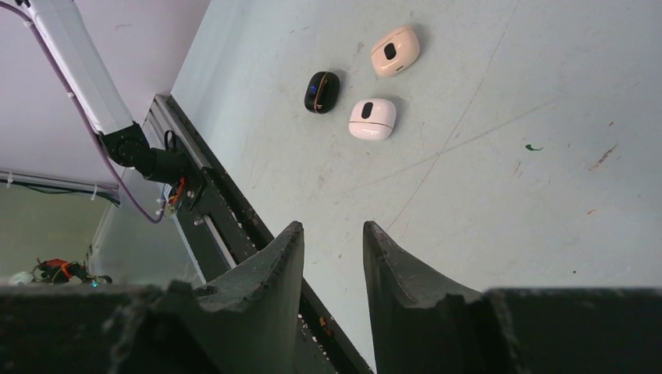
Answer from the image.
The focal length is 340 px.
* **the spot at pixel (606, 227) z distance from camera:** 22.9 centimeters
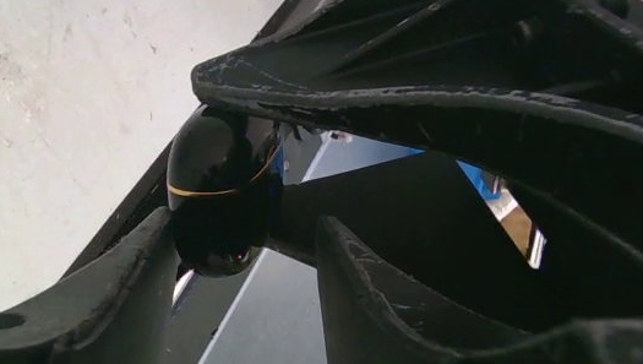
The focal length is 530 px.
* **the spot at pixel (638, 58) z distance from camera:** 9.0 centimeters
